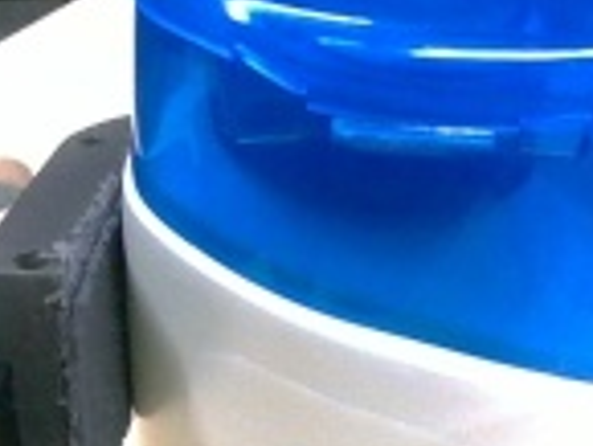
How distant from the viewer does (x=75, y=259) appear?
2.95 inches

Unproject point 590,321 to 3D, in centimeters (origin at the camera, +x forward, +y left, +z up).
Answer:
(7.5, -2.5, -0.8)

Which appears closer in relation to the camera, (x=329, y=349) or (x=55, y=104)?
(x=329, y=349)

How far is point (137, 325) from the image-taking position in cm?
8.5

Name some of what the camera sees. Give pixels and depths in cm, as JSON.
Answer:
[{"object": "blue cap", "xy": [419, 243], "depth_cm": 6.9}]

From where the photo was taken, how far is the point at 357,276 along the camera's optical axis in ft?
0.232

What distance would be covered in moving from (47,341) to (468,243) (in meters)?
0.034

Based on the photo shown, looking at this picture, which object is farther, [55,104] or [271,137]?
[55,104]

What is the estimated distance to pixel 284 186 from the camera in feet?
0.226

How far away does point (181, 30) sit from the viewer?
0.070 meters

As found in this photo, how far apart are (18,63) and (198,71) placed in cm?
44.9

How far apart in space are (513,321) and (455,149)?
0.053 feet

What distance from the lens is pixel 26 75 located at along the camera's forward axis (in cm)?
47.8

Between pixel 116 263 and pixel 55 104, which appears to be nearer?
pixel 116 263

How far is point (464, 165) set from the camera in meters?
0.066

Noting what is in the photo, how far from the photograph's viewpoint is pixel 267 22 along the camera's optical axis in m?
0.067

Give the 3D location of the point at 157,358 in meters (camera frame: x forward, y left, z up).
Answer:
(0.083, 0.013, -0.012)
